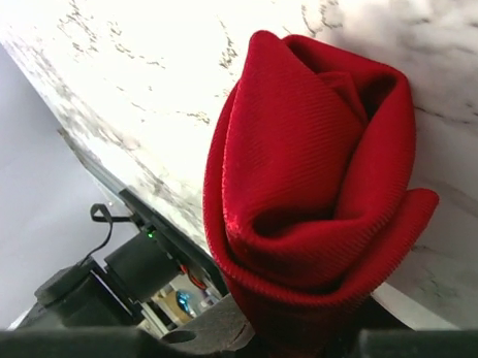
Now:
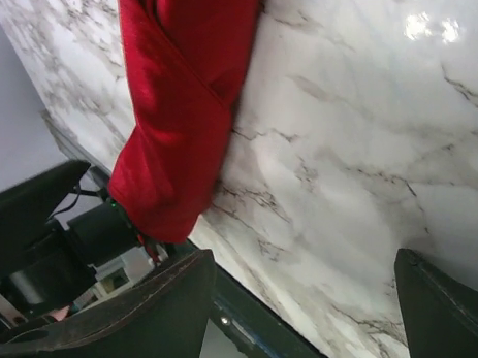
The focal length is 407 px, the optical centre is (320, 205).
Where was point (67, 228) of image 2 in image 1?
[105, 266]
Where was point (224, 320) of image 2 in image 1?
hidden
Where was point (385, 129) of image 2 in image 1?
out of view
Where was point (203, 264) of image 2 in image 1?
on the gripper
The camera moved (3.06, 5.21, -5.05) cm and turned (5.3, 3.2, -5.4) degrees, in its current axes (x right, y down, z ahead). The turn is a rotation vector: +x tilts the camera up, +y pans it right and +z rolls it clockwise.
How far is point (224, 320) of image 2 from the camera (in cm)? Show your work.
Match in image 1: hidden, so can't triangulate
Depth by eye ~ 39.5 cm
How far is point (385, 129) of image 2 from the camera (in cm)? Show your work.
Match in image 1: out of view, so can't triangulate
Depth by eye ~ 12.5 cm
